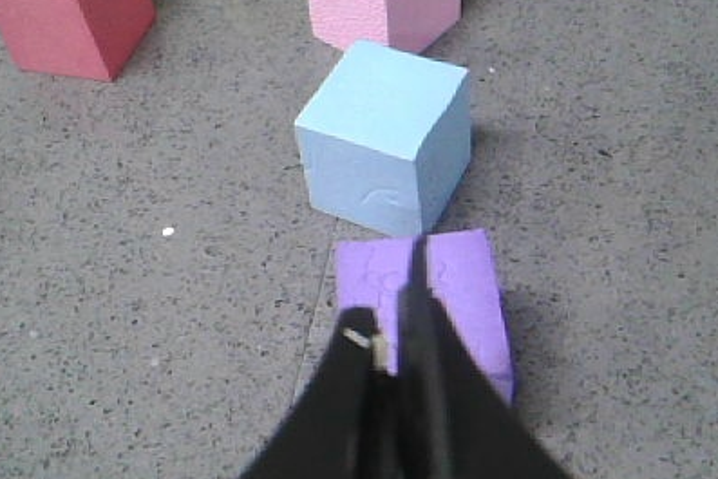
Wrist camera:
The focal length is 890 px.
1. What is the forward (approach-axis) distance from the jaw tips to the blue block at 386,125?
About 10.1in.
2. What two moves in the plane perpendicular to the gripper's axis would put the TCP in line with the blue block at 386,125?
0.1in to the left, 2.4in down.
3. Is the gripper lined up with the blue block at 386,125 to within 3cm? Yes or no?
No.
